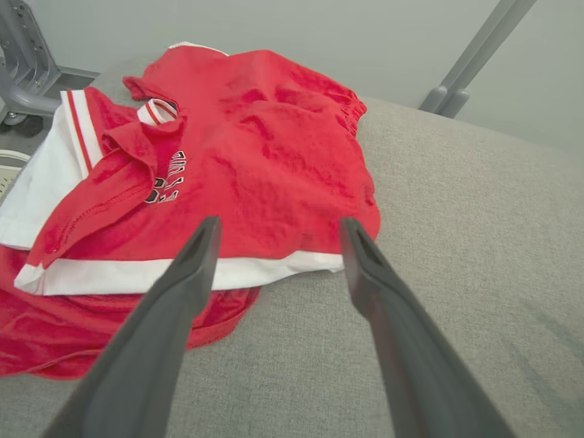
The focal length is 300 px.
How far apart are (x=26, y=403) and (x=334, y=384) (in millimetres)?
195

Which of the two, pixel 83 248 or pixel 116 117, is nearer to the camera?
pixel 83 248

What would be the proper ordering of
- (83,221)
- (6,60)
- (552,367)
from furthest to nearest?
(6,60) → (552,367) → (83,221)

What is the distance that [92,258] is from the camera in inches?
6.55

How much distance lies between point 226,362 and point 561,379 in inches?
10.56

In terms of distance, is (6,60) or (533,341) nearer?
(533,341)

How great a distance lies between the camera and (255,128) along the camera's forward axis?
24.2 cm

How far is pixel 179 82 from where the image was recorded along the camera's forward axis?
311 mm

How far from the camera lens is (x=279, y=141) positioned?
0.749 feet

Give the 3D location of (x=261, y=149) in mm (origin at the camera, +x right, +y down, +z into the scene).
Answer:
(-23, -54, 229)

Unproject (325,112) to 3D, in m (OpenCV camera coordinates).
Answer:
(0.028, -0.087, 0.244)

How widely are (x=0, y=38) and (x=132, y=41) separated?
0.256m

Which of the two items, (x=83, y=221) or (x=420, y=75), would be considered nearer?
(x=83, y=221)

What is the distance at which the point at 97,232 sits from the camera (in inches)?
6.60

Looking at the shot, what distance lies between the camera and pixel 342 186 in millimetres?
212

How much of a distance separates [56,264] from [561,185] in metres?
0.516

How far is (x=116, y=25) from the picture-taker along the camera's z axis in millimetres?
543

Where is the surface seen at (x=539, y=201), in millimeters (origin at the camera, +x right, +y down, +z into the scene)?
(280, -20, 346)

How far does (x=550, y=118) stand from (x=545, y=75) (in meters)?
0.142

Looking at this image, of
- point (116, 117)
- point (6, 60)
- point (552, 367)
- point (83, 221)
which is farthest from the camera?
point (6, 60)

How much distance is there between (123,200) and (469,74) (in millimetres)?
736

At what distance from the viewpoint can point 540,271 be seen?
0.294 meters

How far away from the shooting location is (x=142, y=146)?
0.643ft
